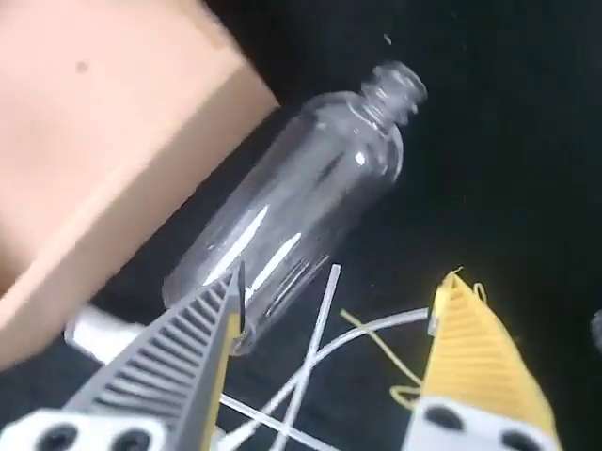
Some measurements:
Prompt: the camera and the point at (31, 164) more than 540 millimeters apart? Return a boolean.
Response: False

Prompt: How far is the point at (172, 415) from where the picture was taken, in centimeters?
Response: 8.0 centimeters

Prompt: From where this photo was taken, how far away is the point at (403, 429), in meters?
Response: 0.196 meters

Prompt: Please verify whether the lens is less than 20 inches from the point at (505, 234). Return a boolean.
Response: True

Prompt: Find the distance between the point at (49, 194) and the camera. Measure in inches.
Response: 10.6 inches

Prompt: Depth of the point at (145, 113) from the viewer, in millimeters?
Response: 254 millimeters

